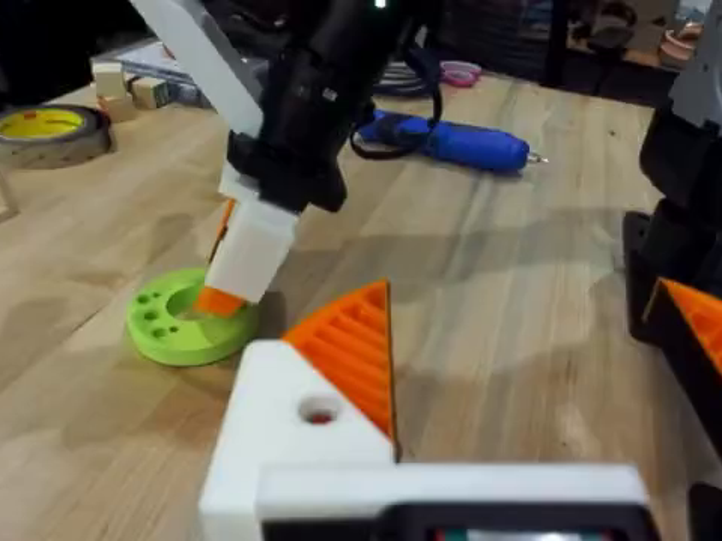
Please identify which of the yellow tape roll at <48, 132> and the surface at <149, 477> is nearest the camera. The surface at <149, 477>
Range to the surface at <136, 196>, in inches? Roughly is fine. Approximately 21in
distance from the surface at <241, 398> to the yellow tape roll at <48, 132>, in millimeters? Approximately 583mm
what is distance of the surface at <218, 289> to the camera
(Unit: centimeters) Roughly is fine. Approximately 34cm
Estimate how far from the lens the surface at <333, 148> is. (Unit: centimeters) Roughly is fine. Approximately 32cm
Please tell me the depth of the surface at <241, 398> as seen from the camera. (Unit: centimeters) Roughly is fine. Approximately 14cm
